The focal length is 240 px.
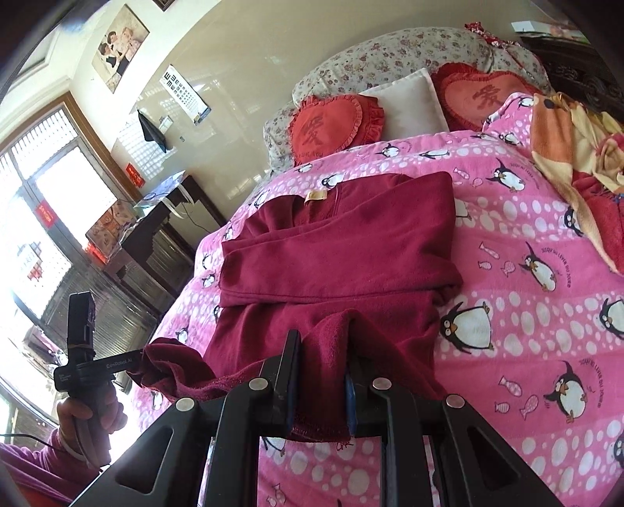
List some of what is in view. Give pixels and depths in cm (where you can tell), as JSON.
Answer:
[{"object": "garment", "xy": [335, 257], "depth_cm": 29.5}, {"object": "orange-red blanket", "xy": [577, 156]}, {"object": "white pillow", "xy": [406, 105], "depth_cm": 59.1}]

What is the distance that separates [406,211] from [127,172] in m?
2.717

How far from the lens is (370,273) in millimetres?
247

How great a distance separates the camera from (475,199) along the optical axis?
0.777 ft

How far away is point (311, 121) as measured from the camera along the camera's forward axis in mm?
741

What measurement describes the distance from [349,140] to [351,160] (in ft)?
0.948

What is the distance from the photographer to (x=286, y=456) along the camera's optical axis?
18.7 cm

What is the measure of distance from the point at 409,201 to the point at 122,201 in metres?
2.473

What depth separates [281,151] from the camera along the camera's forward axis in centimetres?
99.4

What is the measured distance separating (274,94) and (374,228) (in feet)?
4.203

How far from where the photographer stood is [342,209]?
33.9cm

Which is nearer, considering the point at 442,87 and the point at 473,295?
the point at 473,295

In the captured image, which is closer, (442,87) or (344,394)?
(344,394)

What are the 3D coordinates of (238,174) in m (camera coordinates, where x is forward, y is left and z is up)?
(1.565, 0.536, 0.739)

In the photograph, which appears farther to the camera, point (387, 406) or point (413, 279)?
point (413, 279)

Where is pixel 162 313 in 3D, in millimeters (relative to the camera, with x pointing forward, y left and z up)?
(2021, 1492, -363)

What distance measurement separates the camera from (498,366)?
0.146 metres

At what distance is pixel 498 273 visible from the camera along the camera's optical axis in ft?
0.603
